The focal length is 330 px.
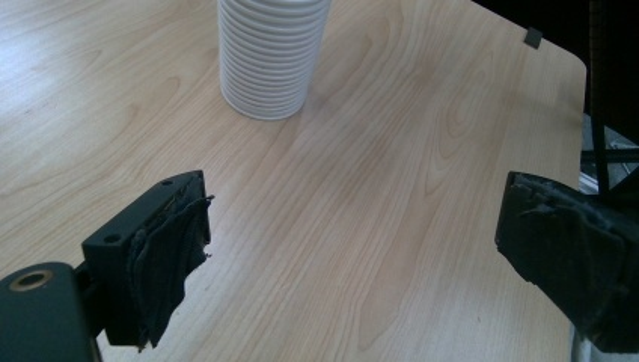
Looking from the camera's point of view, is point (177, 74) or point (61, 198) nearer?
point (61, 198)

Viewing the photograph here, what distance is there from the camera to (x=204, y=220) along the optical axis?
9.1cm

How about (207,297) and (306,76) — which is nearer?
(207,297)

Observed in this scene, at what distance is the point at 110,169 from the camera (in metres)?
0.214

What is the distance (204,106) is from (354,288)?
0.585 feet

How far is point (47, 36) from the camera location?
26.1 centimetres

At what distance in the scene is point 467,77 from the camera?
0.358 metres

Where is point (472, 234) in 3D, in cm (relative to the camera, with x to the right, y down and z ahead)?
(11.7, 4.1, 25.0)

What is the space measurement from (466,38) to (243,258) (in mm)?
378

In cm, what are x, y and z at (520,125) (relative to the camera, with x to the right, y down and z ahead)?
(20.7, -5.7, 33.4)

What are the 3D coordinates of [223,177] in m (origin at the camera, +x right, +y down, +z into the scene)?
(-0.067, -0.003, 0.230)

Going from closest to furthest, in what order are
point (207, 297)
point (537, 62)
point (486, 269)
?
point (207, 297) < point (486, 269) < point (537, 62)

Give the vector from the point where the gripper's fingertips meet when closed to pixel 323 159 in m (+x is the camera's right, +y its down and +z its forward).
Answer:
(-0.007, -0.019, 0.145)

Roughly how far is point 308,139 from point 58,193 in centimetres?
17.0

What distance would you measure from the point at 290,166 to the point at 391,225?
8.6 cm

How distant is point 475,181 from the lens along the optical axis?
280 millimetres

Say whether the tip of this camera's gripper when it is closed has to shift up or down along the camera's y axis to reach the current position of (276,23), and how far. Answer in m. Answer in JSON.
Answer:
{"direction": "up", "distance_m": 0.096}

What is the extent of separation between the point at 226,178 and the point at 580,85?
0.446 m

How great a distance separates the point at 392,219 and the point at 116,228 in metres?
0.200

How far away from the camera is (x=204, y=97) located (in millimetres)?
263

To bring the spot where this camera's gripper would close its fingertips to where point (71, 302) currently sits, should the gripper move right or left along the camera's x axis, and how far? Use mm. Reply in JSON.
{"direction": "left", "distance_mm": 51}

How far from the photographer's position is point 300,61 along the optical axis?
22.5cm

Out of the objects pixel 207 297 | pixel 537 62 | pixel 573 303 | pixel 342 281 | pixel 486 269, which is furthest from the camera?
pixel 537 62

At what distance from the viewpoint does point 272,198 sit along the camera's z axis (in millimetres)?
229

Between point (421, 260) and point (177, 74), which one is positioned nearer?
point (421, 260)

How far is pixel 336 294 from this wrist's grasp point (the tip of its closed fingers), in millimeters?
115

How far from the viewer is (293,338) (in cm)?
18.6
